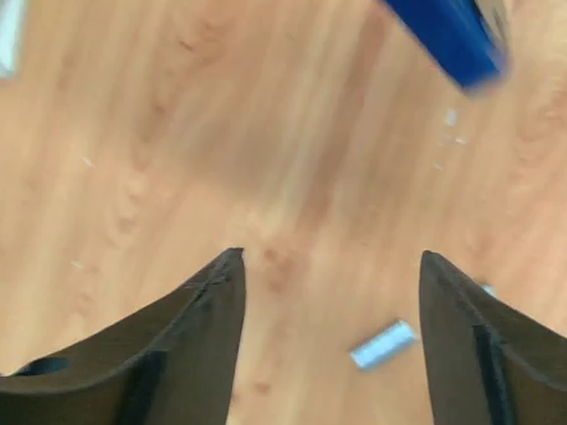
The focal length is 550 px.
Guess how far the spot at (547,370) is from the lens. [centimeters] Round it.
Estimated at 7 centimeters.
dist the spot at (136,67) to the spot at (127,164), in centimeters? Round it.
Estimated: 6 centimeters.
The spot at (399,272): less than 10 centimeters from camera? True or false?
false
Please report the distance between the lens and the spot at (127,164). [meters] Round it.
I'd say 0.34 meters.
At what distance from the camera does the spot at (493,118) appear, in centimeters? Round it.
The depth is 28 centimeters.
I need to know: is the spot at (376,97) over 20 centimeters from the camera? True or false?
true
